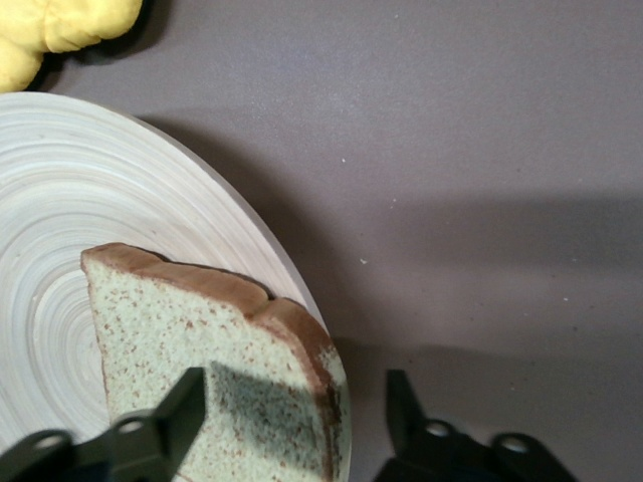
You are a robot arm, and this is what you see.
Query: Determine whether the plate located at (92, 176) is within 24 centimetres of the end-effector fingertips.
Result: yes
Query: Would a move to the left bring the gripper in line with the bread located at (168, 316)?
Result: yes
